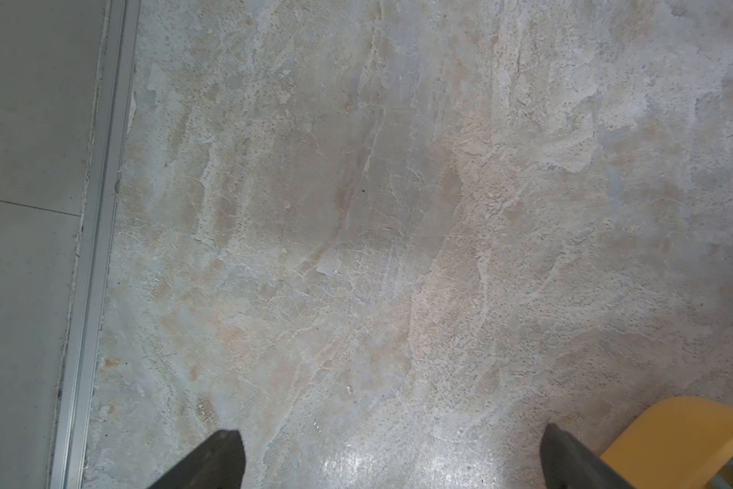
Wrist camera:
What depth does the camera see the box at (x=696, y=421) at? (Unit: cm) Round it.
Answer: 17cm
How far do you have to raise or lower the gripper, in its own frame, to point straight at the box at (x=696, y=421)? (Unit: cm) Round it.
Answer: 6cm down
